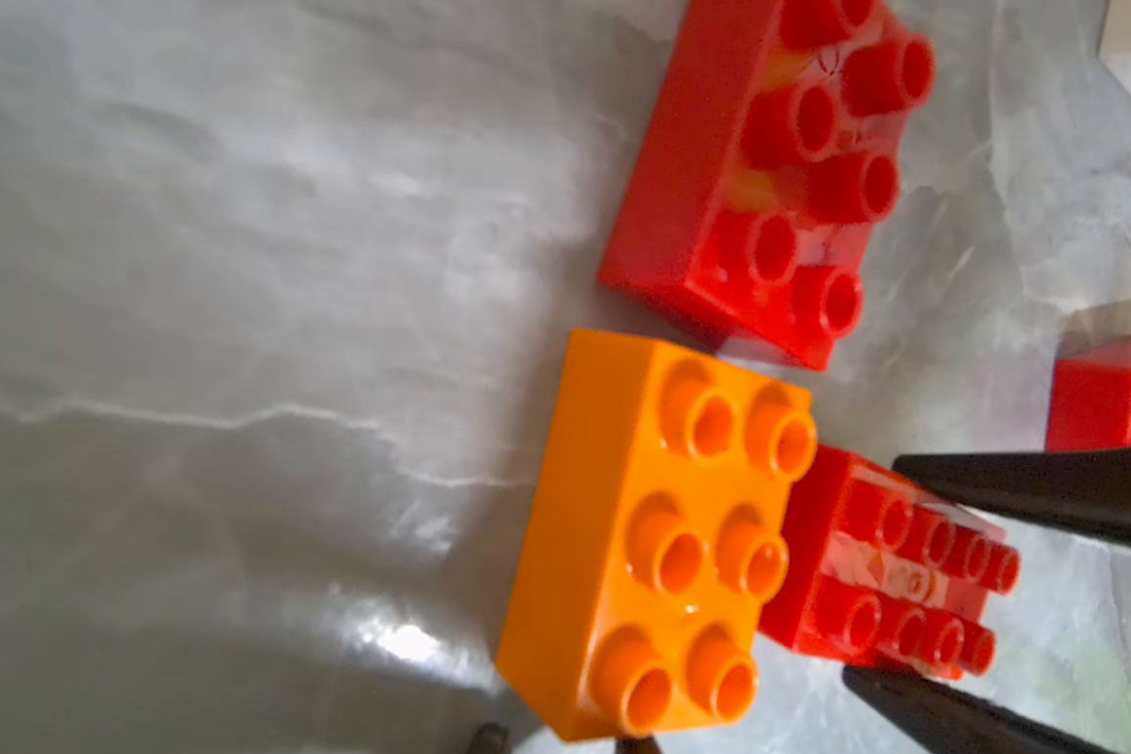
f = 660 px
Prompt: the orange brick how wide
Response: 1.4 inches.

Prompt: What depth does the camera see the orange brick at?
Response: 3.1 inches.

